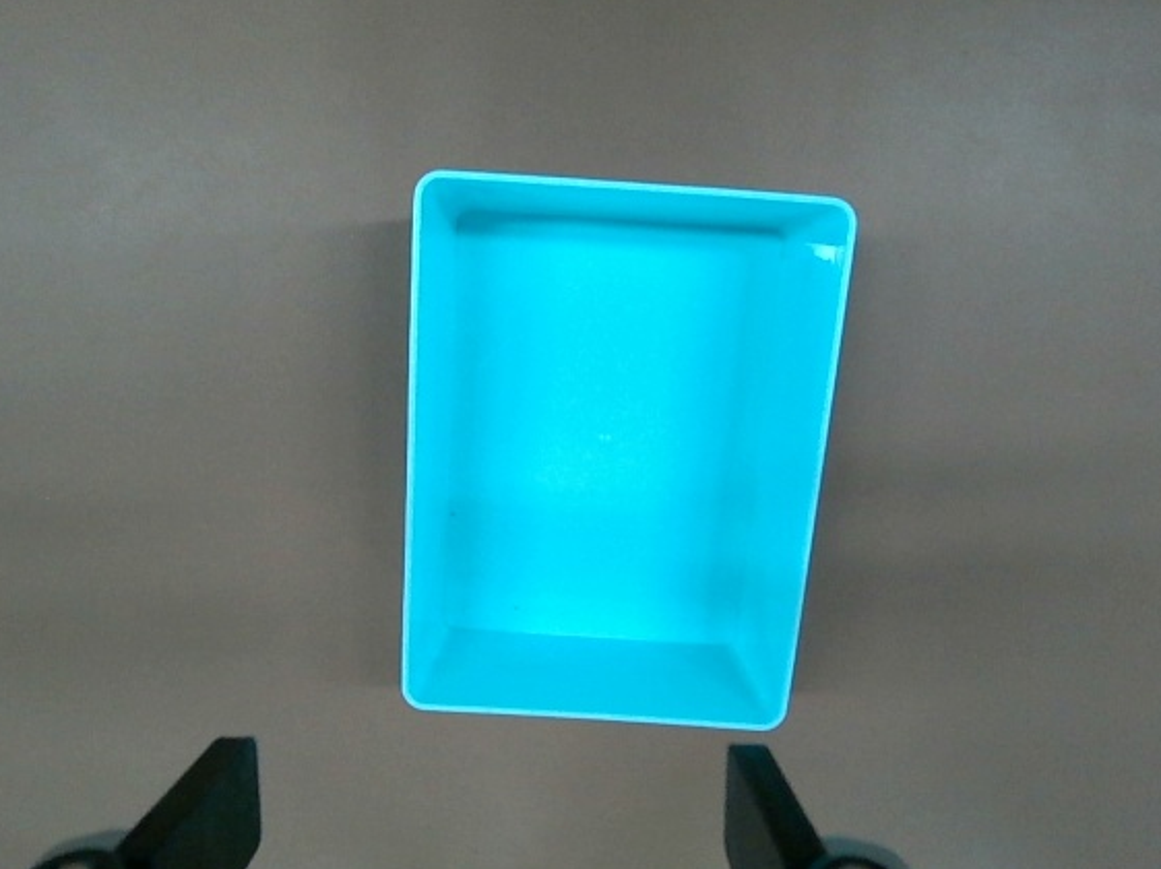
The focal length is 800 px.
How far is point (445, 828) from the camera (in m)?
0.618
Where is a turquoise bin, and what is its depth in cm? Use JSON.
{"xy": [622, 343], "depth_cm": 53.4}
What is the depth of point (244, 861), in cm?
14.5
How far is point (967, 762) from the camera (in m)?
0.597
